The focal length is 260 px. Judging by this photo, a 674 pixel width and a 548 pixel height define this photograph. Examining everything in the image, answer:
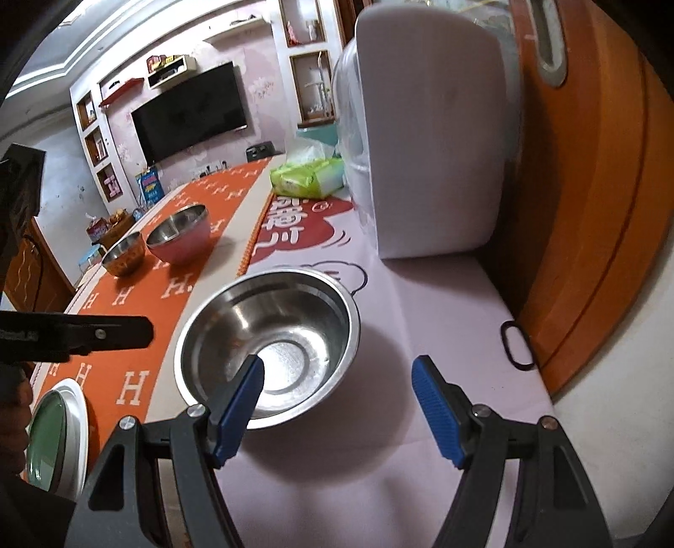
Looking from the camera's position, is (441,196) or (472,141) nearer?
(472,141)

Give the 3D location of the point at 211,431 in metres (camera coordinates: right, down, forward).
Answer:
(-0.040, 0.045, 0.066)

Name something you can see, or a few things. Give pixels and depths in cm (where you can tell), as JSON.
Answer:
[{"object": "wide steel bowl", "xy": [269, 337], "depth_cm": 23.7}, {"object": "small copper-coloured bowl", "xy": [124, 255], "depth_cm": 35.2}, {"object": "clear lid", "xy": [353, 126]}, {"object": "orange door", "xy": [589, 211]}, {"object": "pink-sided steel bowl", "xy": [179, 240], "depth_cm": 32.0}]

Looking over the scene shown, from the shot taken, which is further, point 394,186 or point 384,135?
point 394,186

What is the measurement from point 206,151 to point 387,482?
246.6cm

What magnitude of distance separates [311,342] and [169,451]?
171 mm

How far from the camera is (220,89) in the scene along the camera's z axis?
1425 millimetres

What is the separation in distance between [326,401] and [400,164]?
0.204 meters

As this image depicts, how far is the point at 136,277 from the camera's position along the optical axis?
379 millimetres

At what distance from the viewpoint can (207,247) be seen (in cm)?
39.8

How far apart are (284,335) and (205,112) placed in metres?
2.240

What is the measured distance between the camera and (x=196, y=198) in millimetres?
649

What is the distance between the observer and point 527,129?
15.7cm

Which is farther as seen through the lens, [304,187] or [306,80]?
[306,80]

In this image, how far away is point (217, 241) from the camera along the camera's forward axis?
0.405m

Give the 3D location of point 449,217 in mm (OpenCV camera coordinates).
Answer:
(112, -73, 235)

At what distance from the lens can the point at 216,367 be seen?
0.202 m

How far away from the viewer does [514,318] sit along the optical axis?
21.8 centimetres
